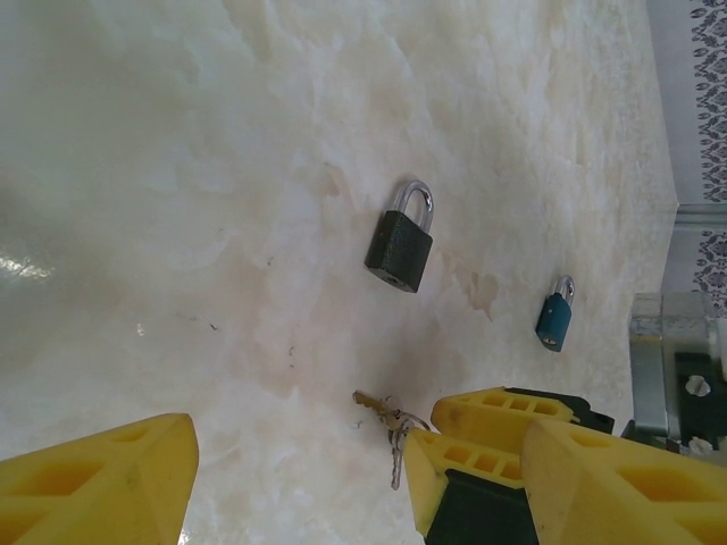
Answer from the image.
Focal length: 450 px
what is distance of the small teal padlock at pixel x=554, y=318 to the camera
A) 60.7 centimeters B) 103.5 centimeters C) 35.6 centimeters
C)
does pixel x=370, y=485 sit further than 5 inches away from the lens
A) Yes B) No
A)
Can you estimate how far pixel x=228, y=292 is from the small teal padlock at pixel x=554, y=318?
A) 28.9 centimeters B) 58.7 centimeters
A)
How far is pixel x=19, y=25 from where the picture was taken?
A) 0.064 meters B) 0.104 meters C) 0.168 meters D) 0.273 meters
B)
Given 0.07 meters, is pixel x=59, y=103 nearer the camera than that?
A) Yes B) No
B)
